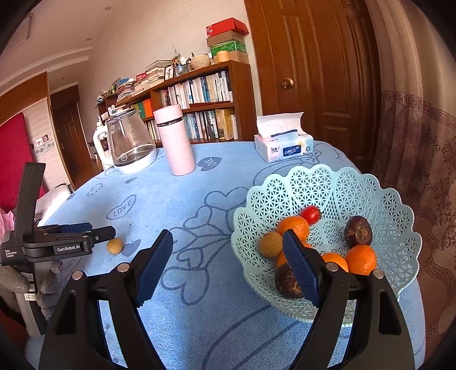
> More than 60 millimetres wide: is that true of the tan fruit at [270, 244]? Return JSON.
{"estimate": false}
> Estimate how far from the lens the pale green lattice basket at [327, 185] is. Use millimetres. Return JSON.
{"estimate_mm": 227}
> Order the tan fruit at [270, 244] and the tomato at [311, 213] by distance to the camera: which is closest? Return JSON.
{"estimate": "tan fruit"}
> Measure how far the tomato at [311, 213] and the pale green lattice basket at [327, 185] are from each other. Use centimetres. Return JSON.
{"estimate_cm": 6}
